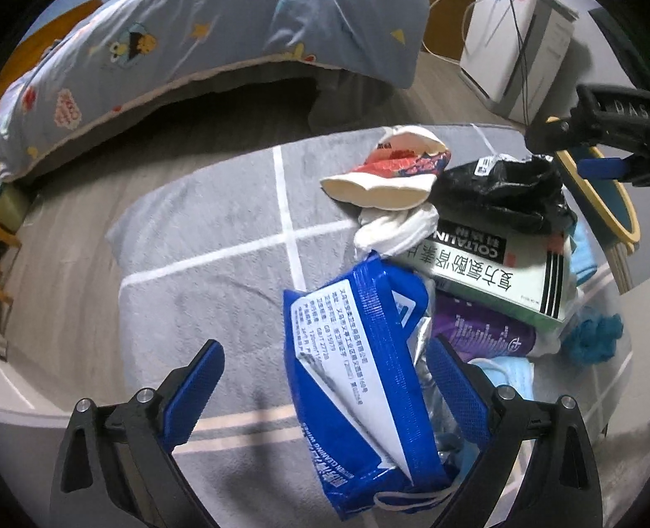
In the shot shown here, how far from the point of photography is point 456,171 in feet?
0.443

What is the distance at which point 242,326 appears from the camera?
158 millimetres

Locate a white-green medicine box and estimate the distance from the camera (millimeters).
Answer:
(492, 274), 131 millimeters

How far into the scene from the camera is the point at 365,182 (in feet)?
0.545

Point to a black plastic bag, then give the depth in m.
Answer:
(500,195), 0.111 m

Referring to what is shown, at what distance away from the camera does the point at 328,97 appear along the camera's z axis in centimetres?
49.0

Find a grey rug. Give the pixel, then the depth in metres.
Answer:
(209, 261), 0.177 metres

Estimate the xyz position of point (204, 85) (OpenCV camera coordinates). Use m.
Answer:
(-0.283, -0.422, 0.444)

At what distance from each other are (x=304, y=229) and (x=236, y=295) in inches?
2.71

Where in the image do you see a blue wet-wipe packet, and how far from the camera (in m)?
(359,369), 0.102 m

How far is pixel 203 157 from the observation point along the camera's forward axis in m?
0.549

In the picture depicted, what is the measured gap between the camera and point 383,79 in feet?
1.387

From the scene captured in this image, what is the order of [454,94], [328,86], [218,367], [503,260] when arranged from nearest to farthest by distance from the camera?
1. [218,367]
2. [503,260]
3. [328,86]
4. [454,94]

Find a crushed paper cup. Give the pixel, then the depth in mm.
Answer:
(388, 170), 170 mm

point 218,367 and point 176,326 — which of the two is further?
point 176,326

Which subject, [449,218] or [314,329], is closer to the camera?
[314,329]

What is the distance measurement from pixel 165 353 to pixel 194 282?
0.187 feet

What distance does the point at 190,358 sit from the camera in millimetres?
146

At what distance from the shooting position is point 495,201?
0.114 m

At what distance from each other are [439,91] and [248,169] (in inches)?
35.33

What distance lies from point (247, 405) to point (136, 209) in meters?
0.207

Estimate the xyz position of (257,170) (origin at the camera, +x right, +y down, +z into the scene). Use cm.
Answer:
(-6.0, -8.4, 21.3)
